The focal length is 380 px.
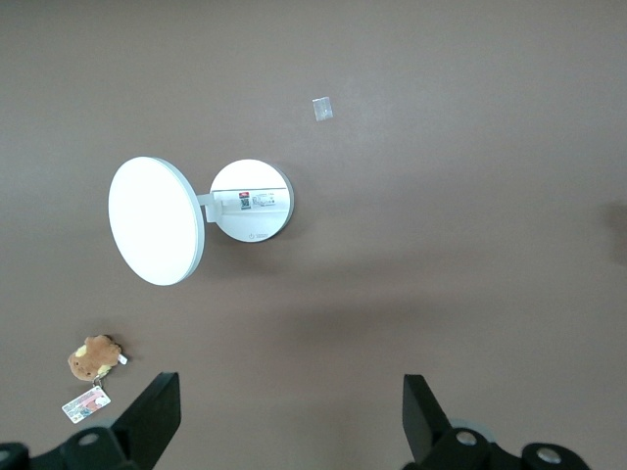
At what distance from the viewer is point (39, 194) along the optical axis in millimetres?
601

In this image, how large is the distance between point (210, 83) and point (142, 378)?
490mm

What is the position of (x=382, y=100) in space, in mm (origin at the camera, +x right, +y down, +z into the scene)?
(92, -194, 527)

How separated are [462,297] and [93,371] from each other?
59.2 cm

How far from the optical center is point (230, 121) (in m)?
0.55

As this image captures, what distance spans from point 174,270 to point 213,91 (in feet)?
1.05

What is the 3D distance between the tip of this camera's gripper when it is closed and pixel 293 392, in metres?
0.49

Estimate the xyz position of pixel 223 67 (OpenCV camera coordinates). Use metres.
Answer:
(-0.133, -0.247, 0.541)

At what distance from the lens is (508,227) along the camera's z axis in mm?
538

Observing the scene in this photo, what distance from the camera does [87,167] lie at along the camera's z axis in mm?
586

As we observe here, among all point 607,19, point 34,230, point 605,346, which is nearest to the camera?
point 607,19

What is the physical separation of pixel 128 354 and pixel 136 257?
1.166ft

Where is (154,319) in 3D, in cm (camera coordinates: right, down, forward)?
(-26.5, 13.1, 61.7)

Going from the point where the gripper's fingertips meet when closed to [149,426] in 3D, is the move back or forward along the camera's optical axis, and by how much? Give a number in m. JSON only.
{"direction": "back", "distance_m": 0.041}

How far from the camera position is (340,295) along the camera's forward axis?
1.899 ft

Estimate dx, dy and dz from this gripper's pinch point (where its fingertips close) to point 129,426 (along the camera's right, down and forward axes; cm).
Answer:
(-4.6, -0.5, -5.0)

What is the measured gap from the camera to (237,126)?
1.814 ft

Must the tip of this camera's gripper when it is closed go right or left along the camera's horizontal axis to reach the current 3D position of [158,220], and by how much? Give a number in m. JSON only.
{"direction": "left", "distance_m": 0.130}

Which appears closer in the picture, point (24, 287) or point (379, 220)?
point (379, 220)

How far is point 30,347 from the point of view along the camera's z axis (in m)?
0.65

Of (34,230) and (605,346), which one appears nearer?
(605,346)

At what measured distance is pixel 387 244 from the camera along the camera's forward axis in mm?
559

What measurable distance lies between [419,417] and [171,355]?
58.6cm

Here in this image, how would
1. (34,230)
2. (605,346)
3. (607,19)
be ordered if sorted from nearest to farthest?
(607,19)
(605,346)
(34,230)

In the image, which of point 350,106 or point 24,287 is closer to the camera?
point 350,106

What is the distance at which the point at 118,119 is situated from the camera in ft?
1.87

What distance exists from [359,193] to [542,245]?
271 mm
